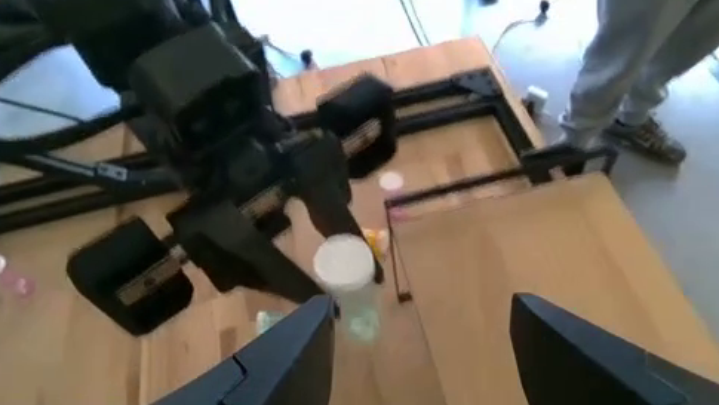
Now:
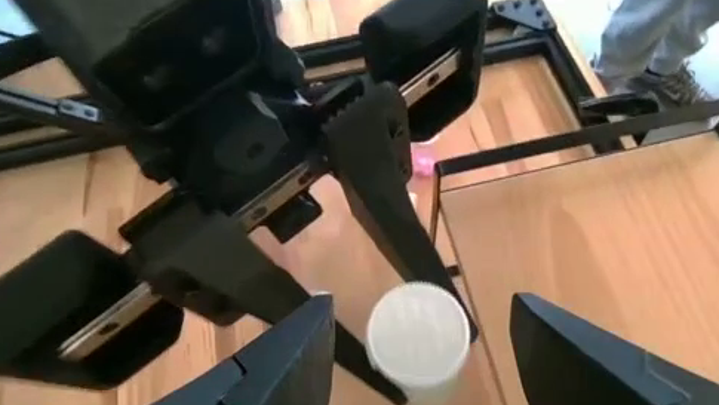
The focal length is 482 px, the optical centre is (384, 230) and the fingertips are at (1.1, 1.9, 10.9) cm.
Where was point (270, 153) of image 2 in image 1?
[260, 173]
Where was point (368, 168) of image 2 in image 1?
[320, 190]
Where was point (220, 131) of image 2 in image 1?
[232, 158]
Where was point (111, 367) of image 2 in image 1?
[145, 316]
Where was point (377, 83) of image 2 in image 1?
[325, 136]
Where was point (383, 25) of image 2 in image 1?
[330, 107]
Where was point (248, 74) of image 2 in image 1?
[248, 128]
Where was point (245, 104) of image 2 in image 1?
[247, 144]
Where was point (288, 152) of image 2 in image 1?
[271, 173]
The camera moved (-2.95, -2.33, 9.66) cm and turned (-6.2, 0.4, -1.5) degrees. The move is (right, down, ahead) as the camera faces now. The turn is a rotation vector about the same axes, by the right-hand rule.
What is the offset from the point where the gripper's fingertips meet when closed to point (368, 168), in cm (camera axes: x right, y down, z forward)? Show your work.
In image 1: (320, 190)
Lens distortion: small
Corrected for the turn = (320, 190) rotated by (6.2, -0.4, 1.5) degrees = (317, 135)
Parallax in x = 317 - 368 = -51 px
Pixels from centre = 317 - 384 = -67 px
Depth = (focal length * move right - pixels from centre * move ahead) / parallax = (482 * (-2.95) - (-67) * 9.66) / (-51) = (-1421.9 - (-647.22)) / (-51) = -774.68 / (-51) = 15.2 cm
Right of the camera = (x - centre x) * depth / focal length = (368 - 384) * 15.2 / 482 = -0.5 cm
Down from the camera = (y - centre y) * depth / focal length = (168 - 230) * 15.2 / 482 = -2.0 cm
From the fingertips = (right, down, depth) - fingertips = (-0.5, -2.0, 15.2) - (1.1, 1.9, 10.9) = (-1.6, -3.9, 4.3) cm
Between the fingers? no
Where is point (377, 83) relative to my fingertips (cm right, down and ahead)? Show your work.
In image 1: (325, 136)
Lens distortion: small
Corrected for the turn = (325, 136) rotated by (6.2, -0.4, 1.5) degrees = (323, 79)
Parallax in x = 323 - 377 = -54 px
Pixels from centre = 323 - 384 = -61 px
Depth = (focal length * move right - pixels from centre * move ahead) / parallax = (482 * (-2.95) - (-61) * 9.66) / (-54) = (-1421.9 - (-589.26)) / (-54) = -832.64 / (-54) = 15.4 cm
Right of the camera = (x - centre x) * depth / focal length = (377 - 384) * 15.4 / 482 = -0.2 cm
Down from the camera = (y - centre y) * depth / focal length = (83 - 230) * 15.4 / 482 = -4.7 cm
From the fingertips = (right, down, depth) - fingertips = (-0.2, -4.7, 15.4) - (1.1, 1.9, 10.9) = (-1.3, -6.6, 4.5) cm
Between the fingers? no
